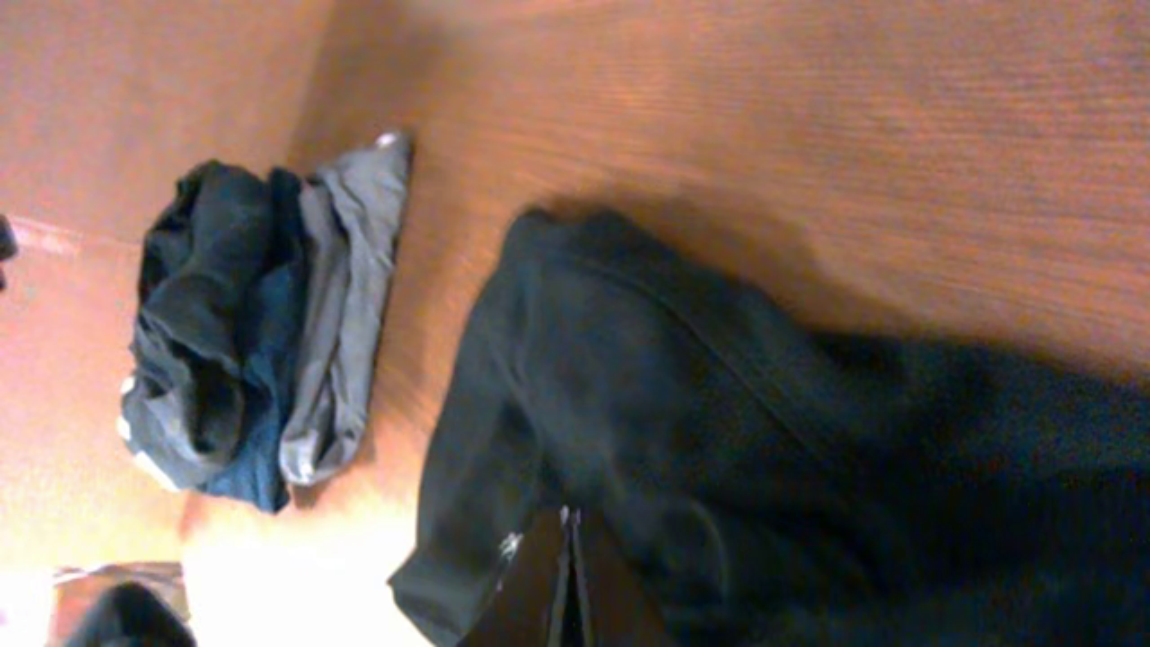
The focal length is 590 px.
How long is the black garment at (x=225, y=261), measured along its longest visible side, in metres?
Answer:
0.24 metres.
